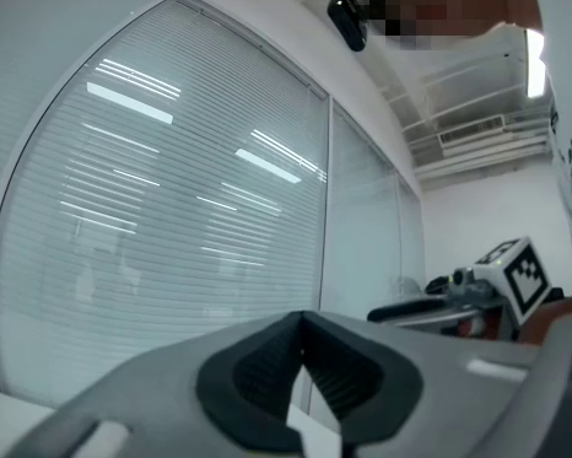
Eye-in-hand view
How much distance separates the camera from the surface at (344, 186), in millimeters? It's 1215 millimeters away.
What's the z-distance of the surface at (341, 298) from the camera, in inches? Roughly 42.9 inches.
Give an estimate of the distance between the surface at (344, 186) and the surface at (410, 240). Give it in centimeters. About 157.3 centimeters apart.
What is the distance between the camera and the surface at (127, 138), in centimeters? The depth is 45.8 centimeters.
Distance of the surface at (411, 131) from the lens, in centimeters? I'd say 267.0 centimeters.
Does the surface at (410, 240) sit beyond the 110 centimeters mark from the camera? Yep.
